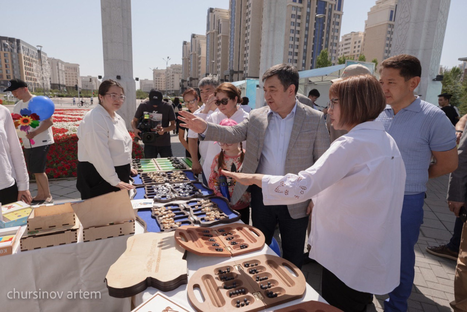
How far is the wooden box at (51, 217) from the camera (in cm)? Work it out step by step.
Edge pixels: (27, 220), (74, 215)
Actual size ≈ 34.5 cm
Size in pixels = sqrt((74 - 27)^2 + (220 - 215)^2) = 47 px
Focal length ≈ 260 px
Distance from the camera = focal length * actual size / size in pixels = 260 * 34.5 / 47 = 190.9 cm
